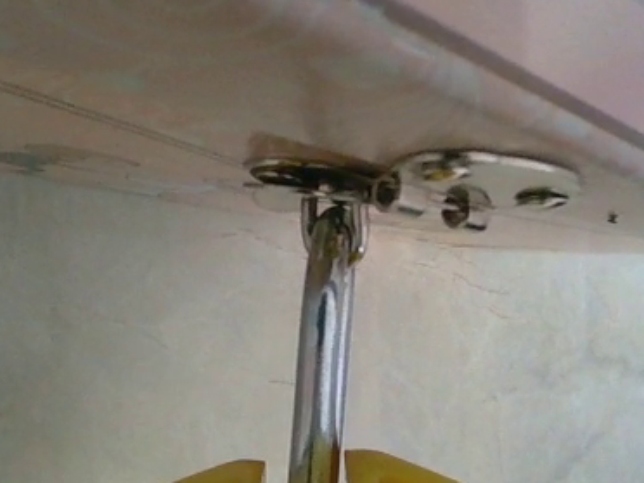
**What's the z-distance of pixel (120, 392) from the camera (meters)? Digits only.**
0.118

**Using depth, how far is pixel (120, 392) from pixel (471, 454) (meters)? Digits only.**
0.112

**Need depth of pixel (179, 341) from the camera. Measure in meters. Digits only.**
0.126

